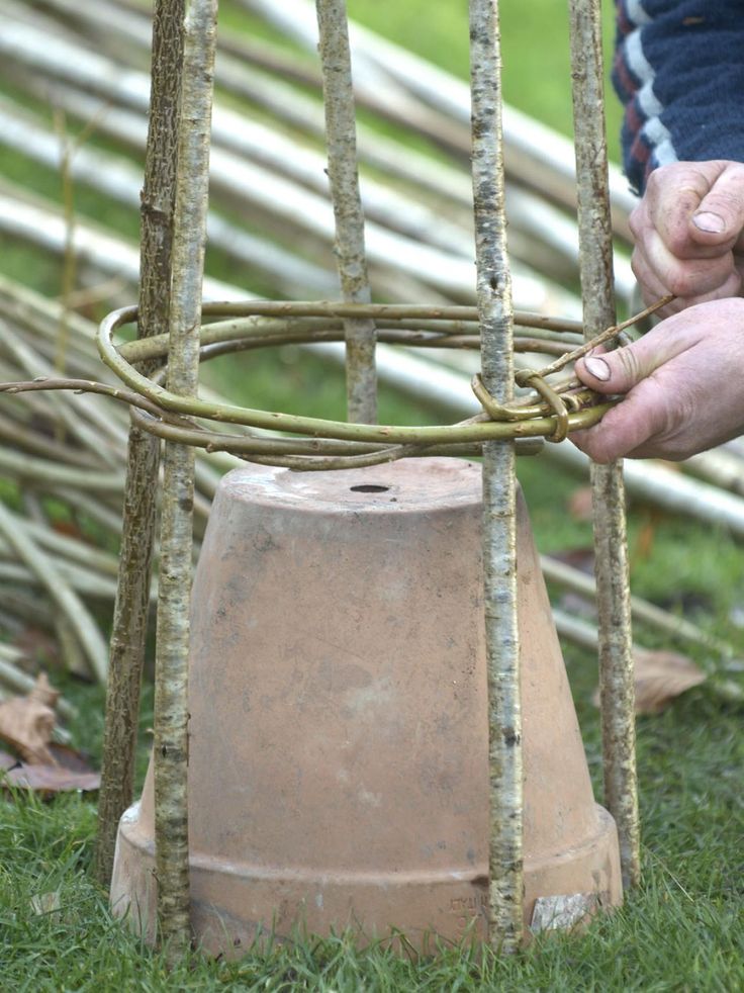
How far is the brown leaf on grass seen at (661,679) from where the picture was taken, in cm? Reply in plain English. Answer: The depth of the brown leaf on grass seen at (661,679) is 171 cm.
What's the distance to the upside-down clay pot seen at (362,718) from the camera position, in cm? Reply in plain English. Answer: The camera sees the upside-down clay pot seen at (362,718) at a depth of 120 cm.
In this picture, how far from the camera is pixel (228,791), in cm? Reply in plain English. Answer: In this image, the depth of pixel (228,791) is roughly 121 cm.
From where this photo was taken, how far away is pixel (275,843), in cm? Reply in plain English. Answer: From the lens, pixel (275,843) is about 120 cm away.
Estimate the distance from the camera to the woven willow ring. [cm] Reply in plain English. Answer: In camera coordinates, the woven willow ring has a depth of 114 cm.
